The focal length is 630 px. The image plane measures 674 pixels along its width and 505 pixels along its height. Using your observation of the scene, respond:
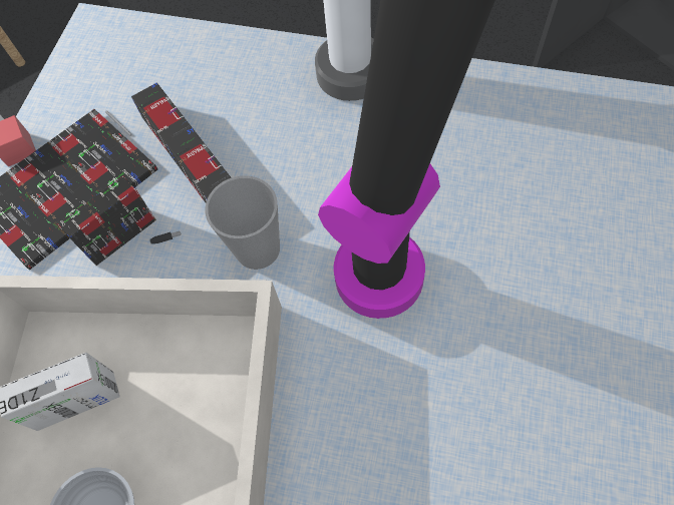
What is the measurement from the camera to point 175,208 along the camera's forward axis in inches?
30.82

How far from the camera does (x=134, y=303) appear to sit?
69.1 cm

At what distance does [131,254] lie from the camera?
29.87 inches

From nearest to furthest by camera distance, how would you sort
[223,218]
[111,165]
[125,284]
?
[125,284]
[223,218]
[111,165]

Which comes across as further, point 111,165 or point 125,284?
point 111,165

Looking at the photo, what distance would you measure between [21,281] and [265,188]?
26.9 cm

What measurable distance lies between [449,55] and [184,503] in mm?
504

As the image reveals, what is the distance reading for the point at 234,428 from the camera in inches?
25.91

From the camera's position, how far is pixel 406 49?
341 mm

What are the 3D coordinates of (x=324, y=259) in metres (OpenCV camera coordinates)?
(-0.015, 0.007, 0.741)

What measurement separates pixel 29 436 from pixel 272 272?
304 mm

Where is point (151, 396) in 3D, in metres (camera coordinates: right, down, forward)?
(-0.196, 0.153, 0.678)

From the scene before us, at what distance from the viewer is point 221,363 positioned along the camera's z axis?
2.263 ft

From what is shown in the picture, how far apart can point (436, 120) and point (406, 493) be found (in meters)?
0.39

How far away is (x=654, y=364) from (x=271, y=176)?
490 mm

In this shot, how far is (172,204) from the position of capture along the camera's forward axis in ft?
2.58

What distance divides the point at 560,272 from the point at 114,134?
22.84 inches

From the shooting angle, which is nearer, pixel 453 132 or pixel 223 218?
pixel 223 218

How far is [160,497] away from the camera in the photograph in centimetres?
63.3

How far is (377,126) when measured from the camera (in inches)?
16.51

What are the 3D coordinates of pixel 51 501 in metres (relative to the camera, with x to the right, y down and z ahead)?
(-0.271, 0.237, 0.610)

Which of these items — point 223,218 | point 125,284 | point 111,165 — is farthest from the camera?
point 111,165
